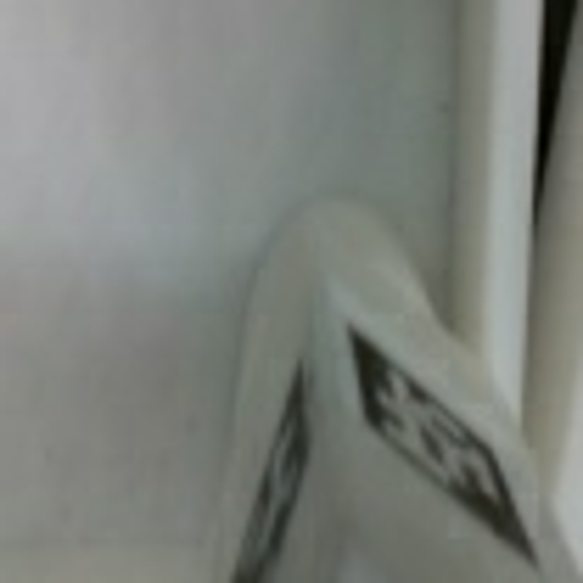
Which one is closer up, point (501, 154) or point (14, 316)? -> point (501, 154)
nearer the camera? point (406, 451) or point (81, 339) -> point (406, 451)
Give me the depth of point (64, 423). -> 6 inches
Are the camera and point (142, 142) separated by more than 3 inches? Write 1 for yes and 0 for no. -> 1
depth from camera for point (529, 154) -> 5 inches
